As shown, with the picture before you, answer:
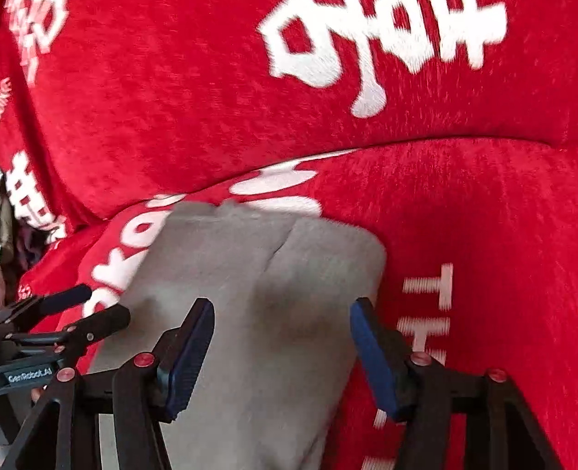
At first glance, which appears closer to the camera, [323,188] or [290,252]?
[290,252]

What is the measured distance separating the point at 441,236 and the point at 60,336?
0.249m

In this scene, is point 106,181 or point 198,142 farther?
point 106,181

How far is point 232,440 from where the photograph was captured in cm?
11.9

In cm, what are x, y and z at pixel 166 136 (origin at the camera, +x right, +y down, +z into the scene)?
(-12.4, -10.0, 25.7)

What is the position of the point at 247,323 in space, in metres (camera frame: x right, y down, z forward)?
(-0.024, 0.053, 0.161)

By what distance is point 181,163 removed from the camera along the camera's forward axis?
0.291 meters

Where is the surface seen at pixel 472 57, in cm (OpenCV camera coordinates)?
(12.6, -11.9, 13.4)

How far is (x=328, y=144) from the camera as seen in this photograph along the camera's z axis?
0.244m

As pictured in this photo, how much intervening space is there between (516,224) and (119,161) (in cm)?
40.4

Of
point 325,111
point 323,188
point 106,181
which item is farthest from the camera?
point 106,181

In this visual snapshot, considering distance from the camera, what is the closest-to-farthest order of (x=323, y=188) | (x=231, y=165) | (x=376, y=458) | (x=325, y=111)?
(x=376, y=458), (x=325, y=111), (x=323, y=188), (x=231, y=165)

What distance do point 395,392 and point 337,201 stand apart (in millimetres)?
179

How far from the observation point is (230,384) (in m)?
0.139

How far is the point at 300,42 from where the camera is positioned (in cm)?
16.1

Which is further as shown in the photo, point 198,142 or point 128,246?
point 128,246

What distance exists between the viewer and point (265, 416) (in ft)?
0.410

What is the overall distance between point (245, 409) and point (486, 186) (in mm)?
219

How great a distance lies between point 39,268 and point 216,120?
0.687m

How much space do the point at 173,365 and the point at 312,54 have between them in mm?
195

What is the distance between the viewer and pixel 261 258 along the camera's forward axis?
0.190m

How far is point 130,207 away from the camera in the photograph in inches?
17.71

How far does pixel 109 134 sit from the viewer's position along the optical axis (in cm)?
26.9
